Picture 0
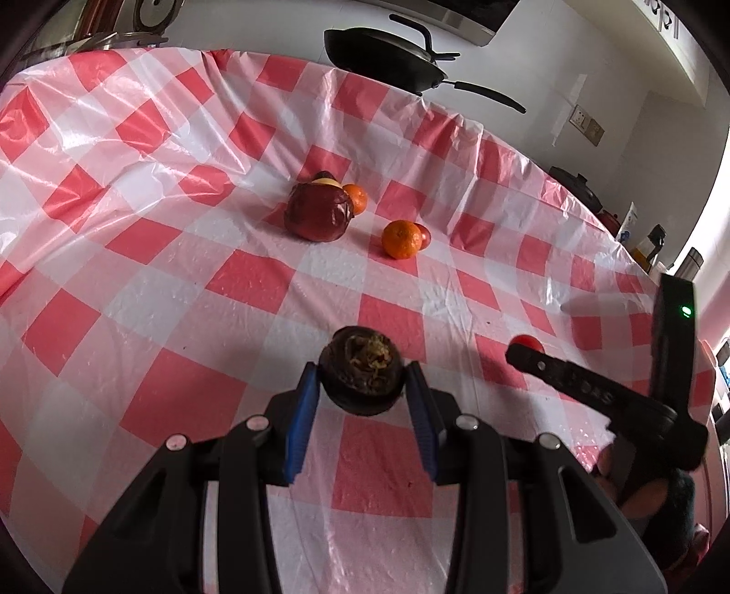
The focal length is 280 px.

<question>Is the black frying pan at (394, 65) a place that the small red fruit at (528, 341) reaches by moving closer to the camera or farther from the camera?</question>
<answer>farther</answer>
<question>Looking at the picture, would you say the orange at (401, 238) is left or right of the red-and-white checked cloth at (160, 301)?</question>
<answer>right</answer>
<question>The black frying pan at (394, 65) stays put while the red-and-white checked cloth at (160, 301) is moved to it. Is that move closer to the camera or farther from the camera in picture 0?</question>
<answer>farther</answer>
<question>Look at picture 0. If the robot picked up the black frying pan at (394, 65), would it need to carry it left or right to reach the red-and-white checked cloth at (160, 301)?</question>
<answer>left</answer>
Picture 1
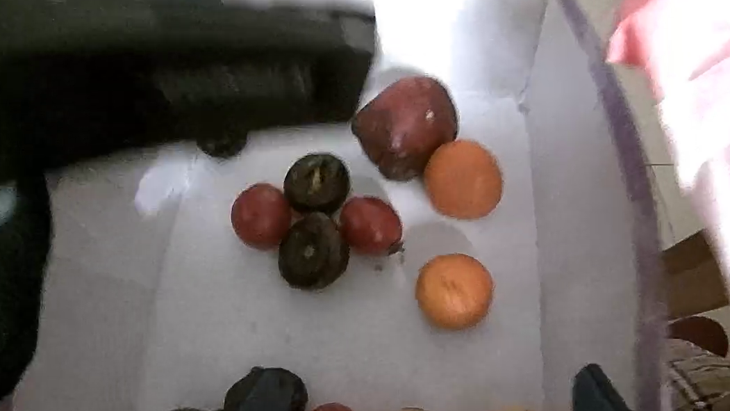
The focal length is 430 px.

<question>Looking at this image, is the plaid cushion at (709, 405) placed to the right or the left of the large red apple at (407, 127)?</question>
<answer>right</answer>
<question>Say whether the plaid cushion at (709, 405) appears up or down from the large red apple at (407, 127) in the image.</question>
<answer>down</answer>
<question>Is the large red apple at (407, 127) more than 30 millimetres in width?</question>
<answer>yep</answer>
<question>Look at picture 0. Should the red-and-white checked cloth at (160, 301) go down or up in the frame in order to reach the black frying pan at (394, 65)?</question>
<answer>up</answer>
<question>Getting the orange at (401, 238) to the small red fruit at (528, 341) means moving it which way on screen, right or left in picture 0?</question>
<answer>right</answer>
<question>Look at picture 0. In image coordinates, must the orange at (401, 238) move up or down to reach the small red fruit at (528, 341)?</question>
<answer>down</answer>
